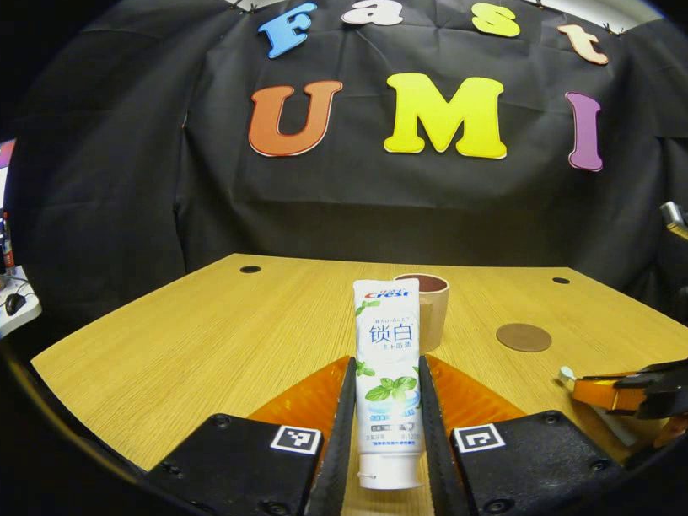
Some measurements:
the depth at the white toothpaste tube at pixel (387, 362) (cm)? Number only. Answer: 11.2
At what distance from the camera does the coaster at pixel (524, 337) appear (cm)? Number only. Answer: 31.3
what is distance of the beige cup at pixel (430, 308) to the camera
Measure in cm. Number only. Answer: 29.8
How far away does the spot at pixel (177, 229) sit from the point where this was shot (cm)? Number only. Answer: 73.7
